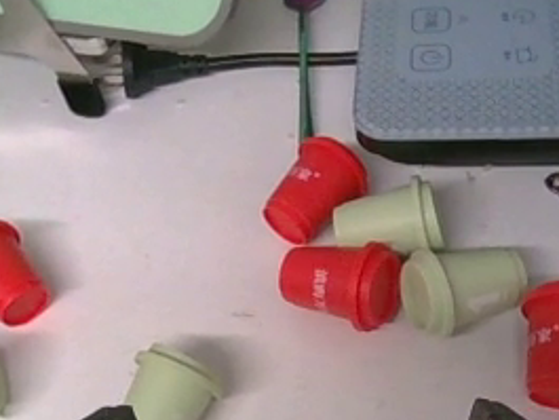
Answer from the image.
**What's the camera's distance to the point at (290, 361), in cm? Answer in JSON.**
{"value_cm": 33.7}

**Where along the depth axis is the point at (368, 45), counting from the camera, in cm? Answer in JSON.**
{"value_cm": 38.6}

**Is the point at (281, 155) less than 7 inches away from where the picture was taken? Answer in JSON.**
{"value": false}

